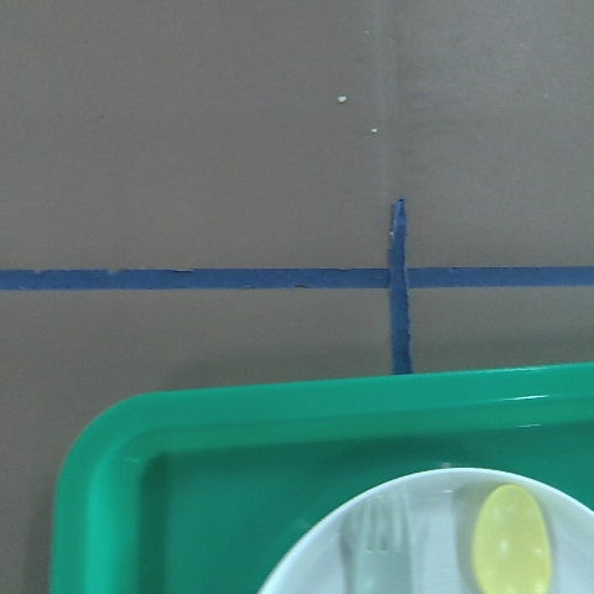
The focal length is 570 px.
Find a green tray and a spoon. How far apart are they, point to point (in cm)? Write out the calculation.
Green tray: pixel (187, 491), depth ~ 24.4 cm
Spoon: pixel (511, 556), depth ~ 23.5 cm
Difference in the image plane ~ 13.7 cm
Depth difference = 24.4 - 23.5 = 0.9 cm
Straight-line distance = sqrt(difference in the image plane**2 + depth difference**2) = sqrt(13.7**2 + 0.9**2) = 13.7 cm
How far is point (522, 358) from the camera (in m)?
0.274
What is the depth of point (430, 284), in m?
0.277
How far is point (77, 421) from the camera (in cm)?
25.2
